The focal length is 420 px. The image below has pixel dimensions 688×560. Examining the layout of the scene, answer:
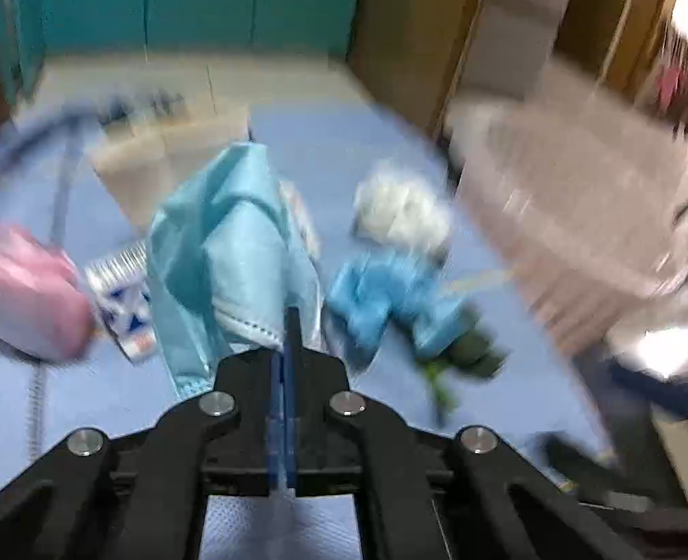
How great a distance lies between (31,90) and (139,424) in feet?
4.786

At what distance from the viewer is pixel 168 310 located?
0.374 ft

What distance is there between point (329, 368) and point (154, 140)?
0.163 metres

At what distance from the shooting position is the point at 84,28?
1.145m

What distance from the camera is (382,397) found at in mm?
223

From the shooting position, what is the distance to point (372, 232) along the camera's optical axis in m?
0.295

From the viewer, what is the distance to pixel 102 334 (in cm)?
20.7

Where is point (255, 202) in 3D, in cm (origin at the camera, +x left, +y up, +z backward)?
(2.3, 2.0, -10.7)

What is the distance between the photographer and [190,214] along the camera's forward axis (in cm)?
10.7

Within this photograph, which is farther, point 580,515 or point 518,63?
point 518,63

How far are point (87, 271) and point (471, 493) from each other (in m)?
0.248

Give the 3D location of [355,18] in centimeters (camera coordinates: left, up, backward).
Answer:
(-8.2, 107.8, -151.4)

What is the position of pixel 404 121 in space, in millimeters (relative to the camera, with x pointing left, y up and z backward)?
(-217, 524, -1342)

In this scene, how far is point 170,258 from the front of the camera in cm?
11.0

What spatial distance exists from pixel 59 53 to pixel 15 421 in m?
1.664

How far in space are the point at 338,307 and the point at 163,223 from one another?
5.67 inches

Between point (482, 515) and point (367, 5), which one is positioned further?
point (367, 5)

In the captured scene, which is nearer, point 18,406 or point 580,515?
point 580,515

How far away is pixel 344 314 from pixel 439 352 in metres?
0.060

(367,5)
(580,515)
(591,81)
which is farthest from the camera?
(591,81)

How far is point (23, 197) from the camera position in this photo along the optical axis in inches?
9.85

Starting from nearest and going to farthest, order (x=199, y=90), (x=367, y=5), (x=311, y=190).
(x=311, y=190) → (x=199, y=90) → (x=367, y=5)

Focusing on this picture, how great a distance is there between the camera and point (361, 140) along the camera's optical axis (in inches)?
15.68
